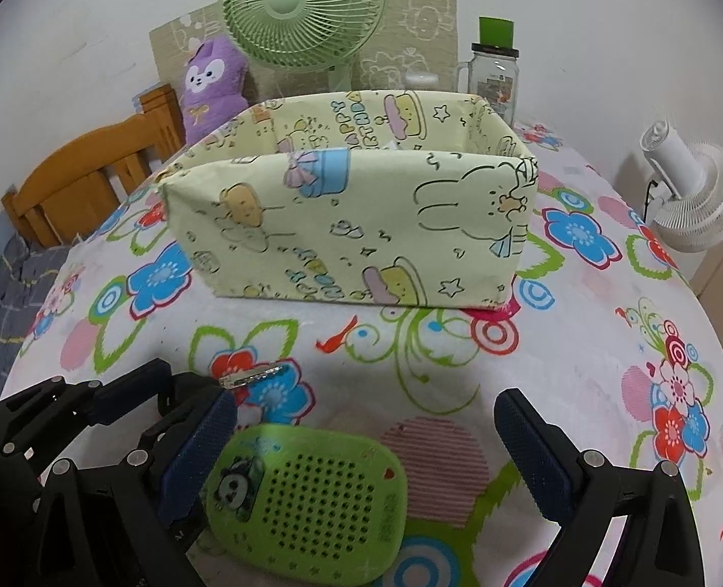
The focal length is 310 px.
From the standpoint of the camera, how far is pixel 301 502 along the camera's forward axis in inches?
4.43

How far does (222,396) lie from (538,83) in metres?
0.700

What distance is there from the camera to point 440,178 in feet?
0.393

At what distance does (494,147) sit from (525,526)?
0.200m

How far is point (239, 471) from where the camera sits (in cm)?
12.2

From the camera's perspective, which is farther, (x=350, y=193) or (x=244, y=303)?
(x=244, y=303)

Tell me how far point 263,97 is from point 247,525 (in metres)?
0.652

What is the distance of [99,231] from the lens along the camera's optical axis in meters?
0.333

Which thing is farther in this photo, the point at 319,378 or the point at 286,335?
the point at 286,335

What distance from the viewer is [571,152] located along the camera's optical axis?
0.366 meters

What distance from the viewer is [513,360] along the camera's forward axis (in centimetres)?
15.9

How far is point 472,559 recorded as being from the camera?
9.3 centimetres

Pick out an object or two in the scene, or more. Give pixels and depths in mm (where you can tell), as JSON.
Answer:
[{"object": "pale yellow fabric box", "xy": [347, 218], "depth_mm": 141}, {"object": "flowered table", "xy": [597, 361], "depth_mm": 149}, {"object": "green lid", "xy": [496, 33]}, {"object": "white fan", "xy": [694, 197]}, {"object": "purple plush toy", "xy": [212, 85], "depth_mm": 406}, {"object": "blade", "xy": [253, 376], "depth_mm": 165}]

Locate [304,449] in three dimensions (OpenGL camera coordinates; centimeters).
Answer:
(-2.6, -7.1, -13.0)

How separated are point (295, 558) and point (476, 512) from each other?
82mm

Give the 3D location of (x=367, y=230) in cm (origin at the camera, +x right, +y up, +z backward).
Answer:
(0.3, 2.9, -14.4)

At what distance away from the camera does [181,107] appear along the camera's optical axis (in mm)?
508

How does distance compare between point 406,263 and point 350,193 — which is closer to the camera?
point 350,193
